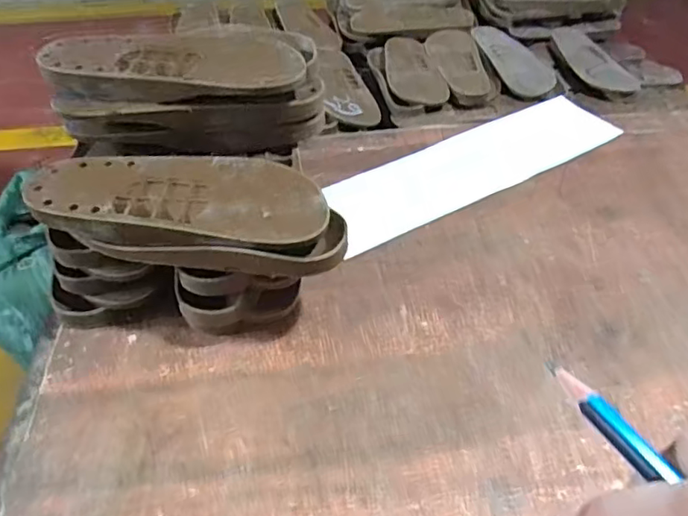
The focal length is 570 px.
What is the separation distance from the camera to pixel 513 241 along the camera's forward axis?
54.9cm

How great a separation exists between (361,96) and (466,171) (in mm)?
412

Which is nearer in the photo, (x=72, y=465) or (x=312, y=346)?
(x=72, y=465)

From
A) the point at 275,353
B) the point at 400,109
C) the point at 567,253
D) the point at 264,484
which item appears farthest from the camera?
the point at 400,109

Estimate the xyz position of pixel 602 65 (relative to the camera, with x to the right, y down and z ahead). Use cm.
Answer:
(49.8, -37.0, 108.3)

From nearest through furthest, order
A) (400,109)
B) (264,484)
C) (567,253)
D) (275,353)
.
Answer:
(264,484), (275,353), (567,253), (400,109)

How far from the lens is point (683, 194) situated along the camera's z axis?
23.61 inches

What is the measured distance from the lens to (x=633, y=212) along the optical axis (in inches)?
22.61

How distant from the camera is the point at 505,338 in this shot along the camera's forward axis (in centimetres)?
47.2

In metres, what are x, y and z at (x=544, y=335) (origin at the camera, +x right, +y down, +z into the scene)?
(0.168, 0.064, 0.475)

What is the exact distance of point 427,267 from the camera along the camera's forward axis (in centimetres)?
52.7

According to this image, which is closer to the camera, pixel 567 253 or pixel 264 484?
pixel 264 484

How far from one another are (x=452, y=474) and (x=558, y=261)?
23.7cm

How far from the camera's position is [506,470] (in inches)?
15.68

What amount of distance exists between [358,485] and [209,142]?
320mm

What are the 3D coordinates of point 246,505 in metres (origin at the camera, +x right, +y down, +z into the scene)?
(-0.065, 0.165, 0.380)

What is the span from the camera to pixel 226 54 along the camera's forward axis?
1.636ft

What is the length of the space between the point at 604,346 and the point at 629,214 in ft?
0.569

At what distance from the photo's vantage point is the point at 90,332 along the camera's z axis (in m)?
0.483

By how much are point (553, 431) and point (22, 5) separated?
8.926ft

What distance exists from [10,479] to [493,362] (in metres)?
0.363

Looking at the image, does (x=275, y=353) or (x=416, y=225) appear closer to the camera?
(x=275, y=353)

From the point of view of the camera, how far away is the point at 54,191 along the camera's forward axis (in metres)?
0.439
